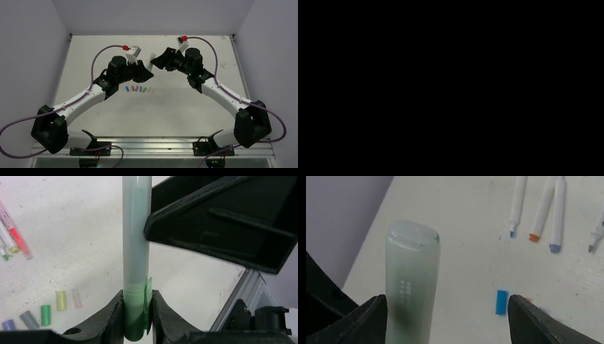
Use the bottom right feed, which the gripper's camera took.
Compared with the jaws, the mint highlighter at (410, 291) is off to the left.
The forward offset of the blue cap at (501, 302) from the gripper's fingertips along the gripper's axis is 5.1 in.
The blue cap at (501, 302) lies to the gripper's right.
